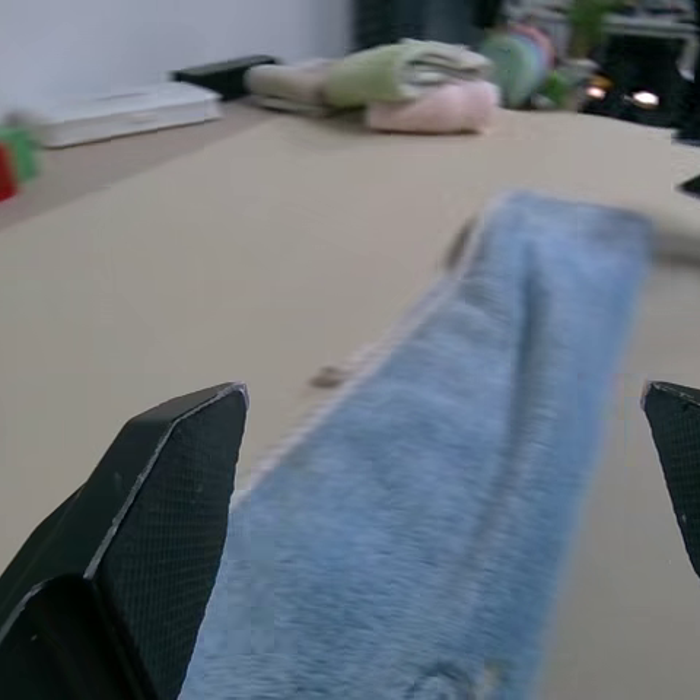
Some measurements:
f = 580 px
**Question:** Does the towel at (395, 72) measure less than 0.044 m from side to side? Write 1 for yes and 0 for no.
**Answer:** 0

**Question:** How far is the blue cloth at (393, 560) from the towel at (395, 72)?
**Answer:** The distance is about 0.542 m.

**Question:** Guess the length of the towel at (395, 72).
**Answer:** It's 0.173 m long.

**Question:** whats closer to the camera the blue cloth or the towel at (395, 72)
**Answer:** That's the blue cloth.

